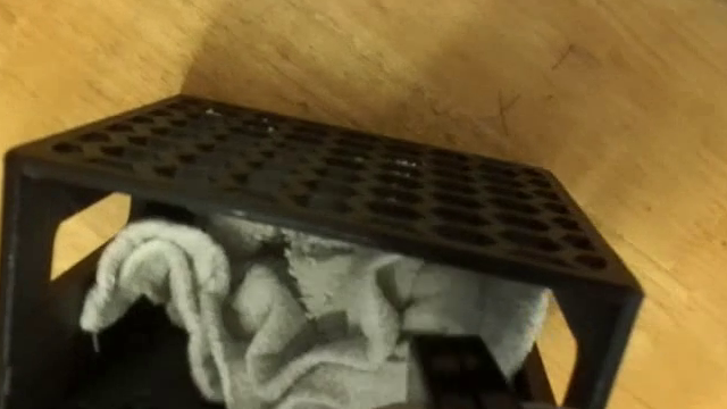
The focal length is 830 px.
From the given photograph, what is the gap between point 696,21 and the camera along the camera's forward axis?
0.920 feet

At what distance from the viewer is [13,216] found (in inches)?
7.28

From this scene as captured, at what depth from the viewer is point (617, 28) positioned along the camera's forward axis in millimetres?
283

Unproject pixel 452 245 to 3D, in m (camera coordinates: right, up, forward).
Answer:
(0.019, -0.009, 0.183)

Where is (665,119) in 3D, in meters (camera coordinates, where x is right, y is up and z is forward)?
(0.099, 0.027, 0.288)

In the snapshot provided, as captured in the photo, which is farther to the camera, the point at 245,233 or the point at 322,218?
the point at 245,233

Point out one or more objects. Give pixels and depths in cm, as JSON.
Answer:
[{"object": "black cutlery holder", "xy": [319, 168], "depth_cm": 22.7}, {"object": "towel", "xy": [297, 340], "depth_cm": 21.4}]

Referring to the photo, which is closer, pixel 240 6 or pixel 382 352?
pixel 382 352

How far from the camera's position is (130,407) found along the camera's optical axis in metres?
0.21

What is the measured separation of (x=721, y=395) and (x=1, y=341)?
0.818 feet

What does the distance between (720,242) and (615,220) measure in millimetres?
36

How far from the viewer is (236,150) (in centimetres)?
22.9

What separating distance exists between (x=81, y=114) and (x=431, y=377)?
0.20m

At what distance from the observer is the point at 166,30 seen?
0.961ft

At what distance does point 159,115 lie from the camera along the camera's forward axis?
25.7cm

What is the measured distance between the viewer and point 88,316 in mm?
219

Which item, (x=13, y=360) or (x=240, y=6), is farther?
(x=240, y=6)

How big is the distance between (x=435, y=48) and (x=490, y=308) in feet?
0.37
